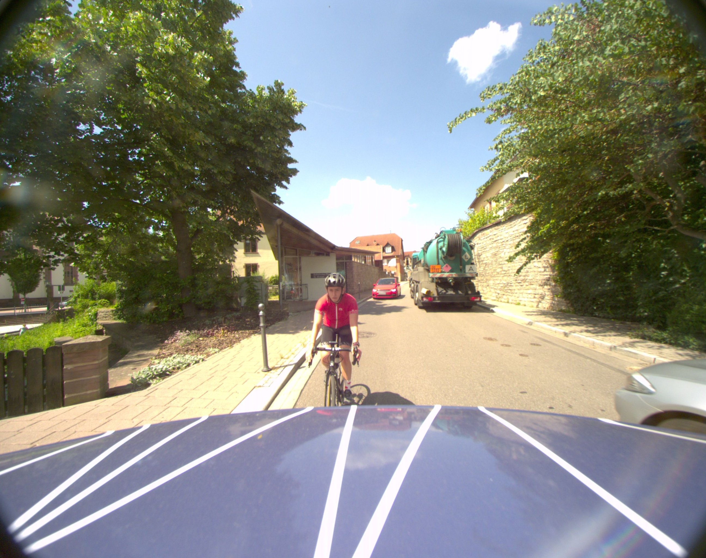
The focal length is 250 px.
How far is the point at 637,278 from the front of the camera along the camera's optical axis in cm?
621

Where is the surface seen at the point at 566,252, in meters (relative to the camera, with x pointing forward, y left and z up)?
(7.90, -6.76, 0.92)

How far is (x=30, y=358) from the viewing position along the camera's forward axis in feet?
33.3

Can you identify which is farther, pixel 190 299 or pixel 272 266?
pixel 272 266

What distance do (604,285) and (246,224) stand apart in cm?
1606

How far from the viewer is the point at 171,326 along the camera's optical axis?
29.5ft

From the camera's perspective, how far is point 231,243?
1290 centimetres

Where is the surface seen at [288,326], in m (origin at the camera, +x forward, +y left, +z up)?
(8.02, 2.13, -1.43)

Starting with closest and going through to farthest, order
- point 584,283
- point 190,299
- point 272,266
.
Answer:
point 584,283 < point 190,299 < point 272,266

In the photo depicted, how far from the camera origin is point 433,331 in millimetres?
7438

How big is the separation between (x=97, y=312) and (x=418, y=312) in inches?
638

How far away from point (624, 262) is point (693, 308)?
2.32 meters

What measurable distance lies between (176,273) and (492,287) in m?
14.8

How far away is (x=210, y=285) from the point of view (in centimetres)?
1015

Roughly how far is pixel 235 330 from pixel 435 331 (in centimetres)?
601

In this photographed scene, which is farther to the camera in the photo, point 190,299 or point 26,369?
point 190,299

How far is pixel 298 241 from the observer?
546 inches

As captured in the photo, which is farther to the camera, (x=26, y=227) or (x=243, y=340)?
(x=26, y=227)

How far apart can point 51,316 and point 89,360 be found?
131 feet

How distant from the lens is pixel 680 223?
207 inches

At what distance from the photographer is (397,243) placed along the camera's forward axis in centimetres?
5664

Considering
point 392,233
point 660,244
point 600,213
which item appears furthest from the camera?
point 392,233

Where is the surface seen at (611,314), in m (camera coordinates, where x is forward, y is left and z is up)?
(6.90, -7.14, -0.91)
